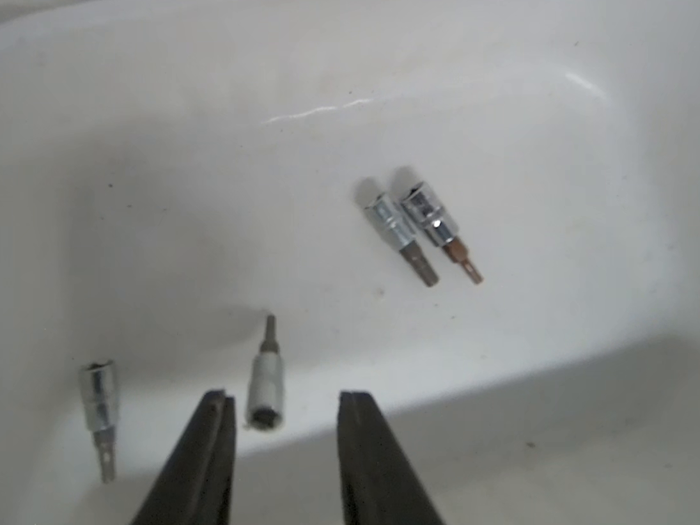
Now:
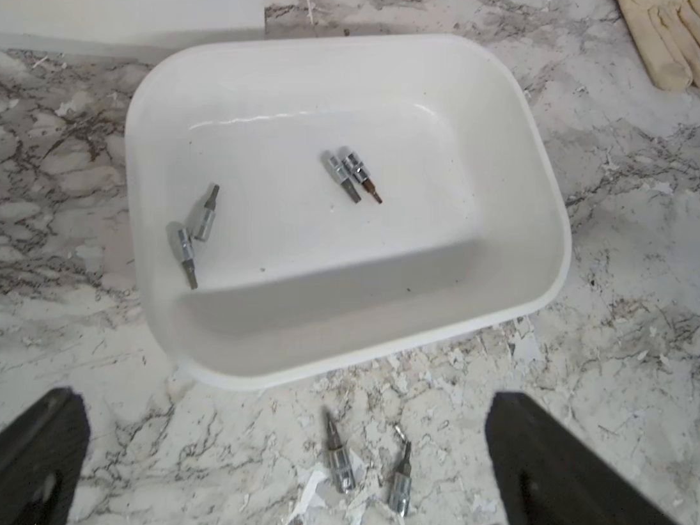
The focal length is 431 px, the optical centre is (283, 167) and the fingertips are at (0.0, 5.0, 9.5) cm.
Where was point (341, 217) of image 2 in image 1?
[398, 312]
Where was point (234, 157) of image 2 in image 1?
[193, 209]
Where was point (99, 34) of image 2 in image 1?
out of view
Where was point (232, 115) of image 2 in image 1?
[183, 129]
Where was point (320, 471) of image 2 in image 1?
out of view
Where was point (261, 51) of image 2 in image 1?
[212, 2]
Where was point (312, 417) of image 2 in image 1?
out of view
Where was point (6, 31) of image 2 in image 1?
out of view
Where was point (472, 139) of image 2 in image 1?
[674, 133]
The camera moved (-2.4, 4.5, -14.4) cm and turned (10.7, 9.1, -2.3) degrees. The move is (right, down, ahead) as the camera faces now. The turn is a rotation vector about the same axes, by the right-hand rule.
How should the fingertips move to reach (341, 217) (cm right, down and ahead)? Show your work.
Match in image 1: (398, 312)
Lens distortion: small
With the camera's turn undone = (398, 312) rotated by (-10.7, -9.1, 2.3) degrees = (326, 406)
Parallax in y = 406 - 217 = 189 px
Pixels from centre = 406 - 167 = 239 px
Depth = (focal length · move down - pixels from centre · move ahead) / parallax = (431 · 4.5 - 239 · (-14.4)) / 189 = (1939.5 - (-3441.6)) / 189 = 5381.1 / 189 = 28.5 cm
Right of the camera ≈ 3.8 cm
Down from the camera ≈ 3.1 cm
Offset = (right, down, depth) - fingertips = (3.8, 3.1, 28.5) - (0.0, 5.0, 9.5) = (3.8, -1.9, 19.0) cm
If I closed now, would that point be between the fingertips? no
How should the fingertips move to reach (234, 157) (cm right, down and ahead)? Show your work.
Match in image 1: (193, 209)
Lens distortion: small
With the camera's turn undone = (193, 209) rotated by (-10.7, -9.1, 2.3) degrees = (110, 292)
Parallax in y = 292 - 157 = 135 px
Pixels from centre = 292 - 167 = 125 px
Depth = (focal length · move down - pixels from centre · move ahead) / parallax = (431 · 4.5 - 125 · (-14.4)) / 135 = (1939.5 - (-1800)) / 135 = 3739.5 / 135 = 27.7 cm
Right of the camera = (x - centre x) · depth / focal length = (234 - 283) · 27.7 / 431 = -3.1 cm
Down from the camera = (y - centre y) · depth / focal length = (157 - 167) · 27.7 / 431 = -0.6 cm
Offset = (right, down, depth) - fingertips = (-3.1, -0.6, 27.7) - (0.0, 5.0, 9.5) = (-3.1, -5.6, 18.2) cm
If I closed now, would that point be between the fingertips? no
